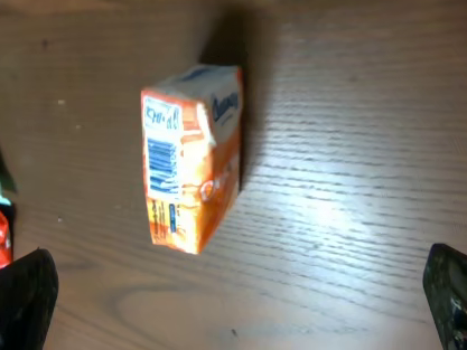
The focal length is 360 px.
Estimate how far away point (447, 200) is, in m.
0.16
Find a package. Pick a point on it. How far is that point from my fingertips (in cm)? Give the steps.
Where the fingertips would meet: pixel (233, 280), depth ≈ 9.5 cm
Package: pixel (190, 104), depth ≈ 12.9 cm
Ahead = object depth - fingertip depth = 12.9 - 9.5 = 3.4 cm
Right of the fingertips ≈ -1.5 cm
Down from the fingertips ≈ -5.0 cm
Total distance = √(ahead² + right² + down²) = √(3.4² + (-1.5)² + (-5.0)²) = 6.2 cm
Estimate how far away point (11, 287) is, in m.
0.08
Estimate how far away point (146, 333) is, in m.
0.28
